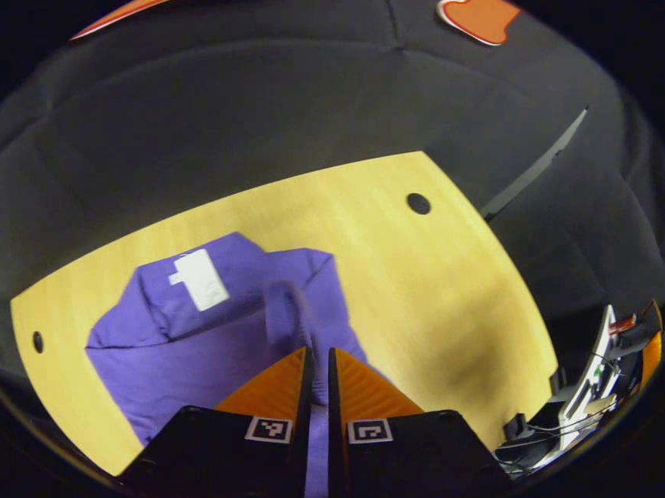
What's the straight distance from the pale wooden table at pixel (441,282) over to the white tag at pixel (200,279)? Measure in inches. Format: JSON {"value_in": 15.3}
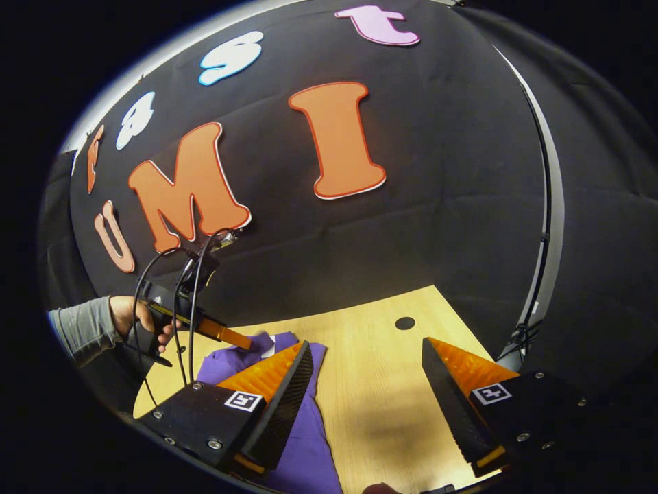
What's the straight distance from the point at (353,217) over to the point at (426,381)? Measure in inches. Format: JSON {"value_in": 17.2}
